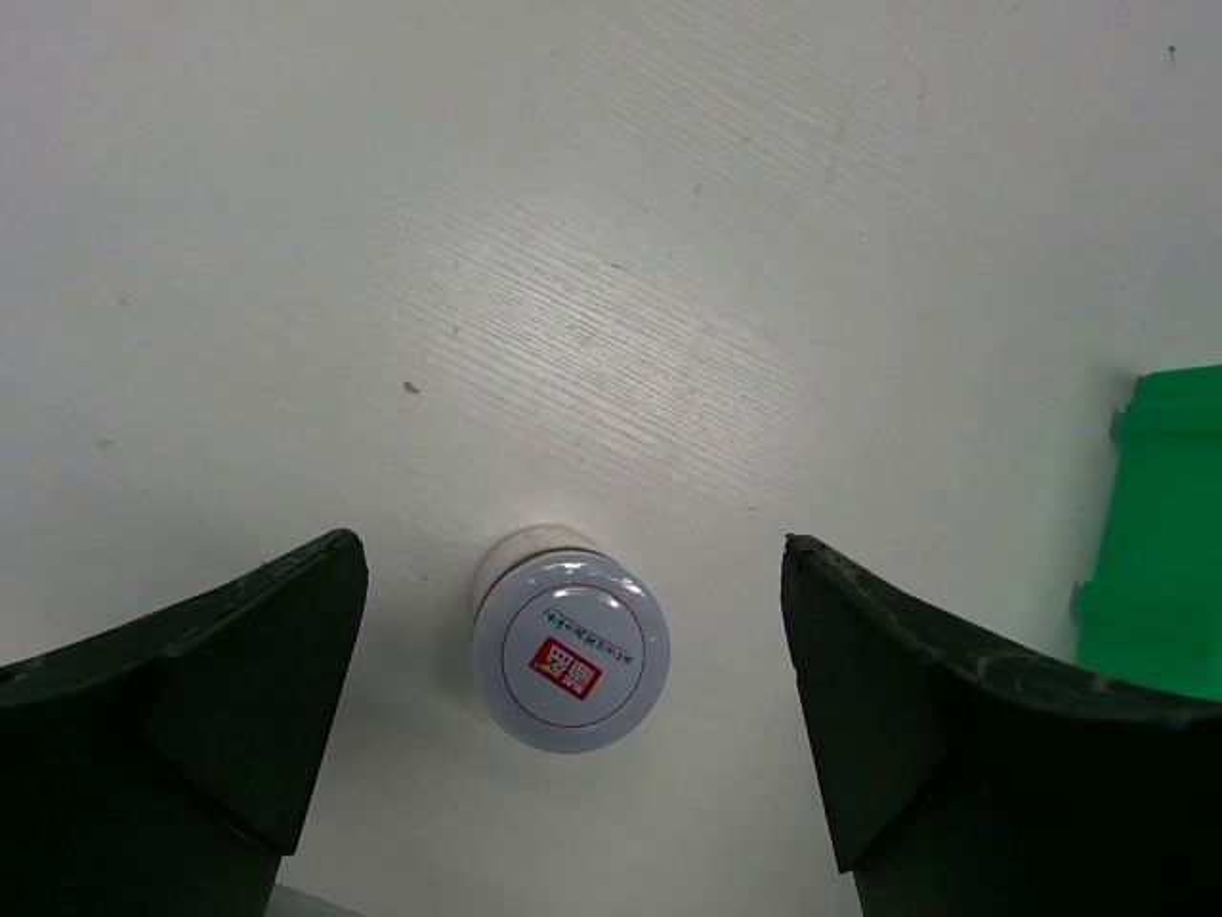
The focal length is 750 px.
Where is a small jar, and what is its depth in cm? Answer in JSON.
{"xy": [569, 640], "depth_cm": 22.8}
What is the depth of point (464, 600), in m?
0.317
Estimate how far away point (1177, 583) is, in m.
0.321
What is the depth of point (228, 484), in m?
0.300
